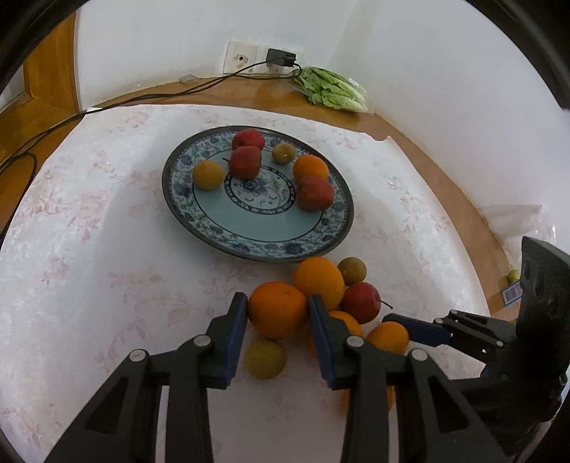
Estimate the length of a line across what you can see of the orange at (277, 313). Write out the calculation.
True size ≈ 3.3 cm
Opposite edges: (277, 281), (277, 339)
Size in the image = 339 − 281 = 58 px
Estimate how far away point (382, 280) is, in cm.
18.5
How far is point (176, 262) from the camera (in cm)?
13.9
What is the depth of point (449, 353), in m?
0.158
